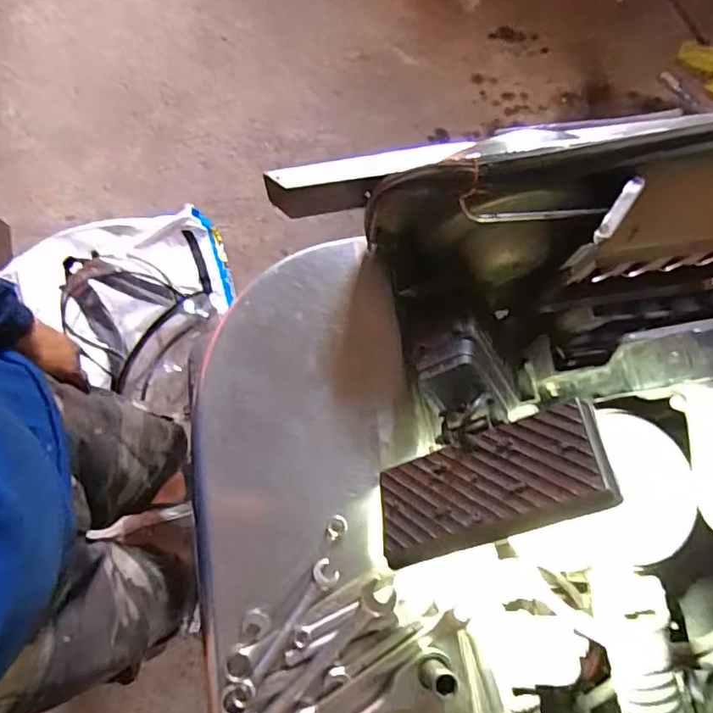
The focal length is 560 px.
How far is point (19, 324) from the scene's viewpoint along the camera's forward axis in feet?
1.88

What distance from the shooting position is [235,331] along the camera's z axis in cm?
64.3

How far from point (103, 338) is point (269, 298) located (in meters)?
0.71

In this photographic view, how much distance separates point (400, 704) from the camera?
534mm

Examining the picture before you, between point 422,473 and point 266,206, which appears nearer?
point 422,473

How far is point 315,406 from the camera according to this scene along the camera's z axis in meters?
0.63

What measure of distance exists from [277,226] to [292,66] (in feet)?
1.90

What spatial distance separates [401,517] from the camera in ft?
1.76

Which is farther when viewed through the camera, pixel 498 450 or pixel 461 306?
pixel 461 306

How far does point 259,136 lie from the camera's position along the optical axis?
1.55 m

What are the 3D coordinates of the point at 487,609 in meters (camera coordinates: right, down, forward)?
(0.162, 0.312, 0.696)

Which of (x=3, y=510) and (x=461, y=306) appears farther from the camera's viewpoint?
(x=461, y=306)

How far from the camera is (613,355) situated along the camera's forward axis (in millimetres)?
575

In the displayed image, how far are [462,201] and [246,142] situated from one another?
117.1 cm

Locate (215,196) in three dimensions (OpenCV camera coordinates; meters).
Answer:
(-0.390, -0.443, 1.546)

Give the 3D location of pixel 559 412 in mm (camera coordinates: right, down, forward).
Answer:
(179, 49, 497)

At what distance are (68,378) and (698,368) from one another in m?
0.66

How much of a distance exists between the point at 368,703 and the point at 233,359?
37.6 centimetres

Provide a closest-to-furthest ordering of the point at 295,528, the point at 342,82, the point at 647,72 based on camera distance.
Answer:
the point at 295,528
the point at 342,82
the point at 647,72

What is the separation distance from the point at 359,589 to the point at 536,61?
1.68 m

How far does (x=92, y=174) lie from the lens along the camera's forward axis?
1588 mm

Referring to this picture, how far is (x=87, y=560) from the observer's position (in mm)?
609

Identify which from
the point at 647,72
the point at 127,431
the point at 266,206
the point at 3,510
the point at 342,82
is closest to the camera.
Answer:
the point at 3,510
